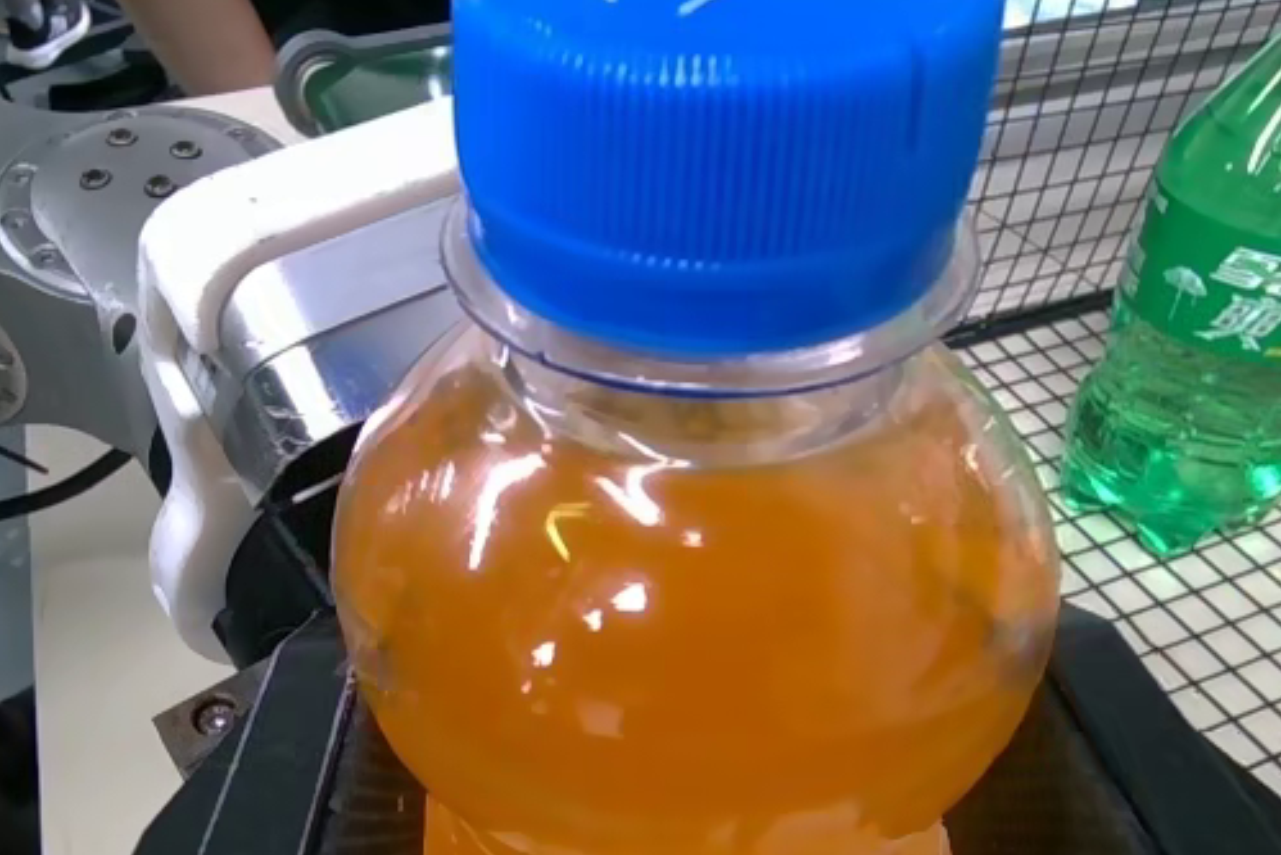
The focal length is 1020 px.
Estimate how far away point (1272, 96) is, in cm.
22.2
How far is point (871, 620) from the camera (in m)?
0.061
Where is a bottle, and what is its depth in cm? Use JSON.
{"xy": [694, 553], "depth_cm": 6.1}
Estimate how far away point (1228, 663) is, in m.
0.263
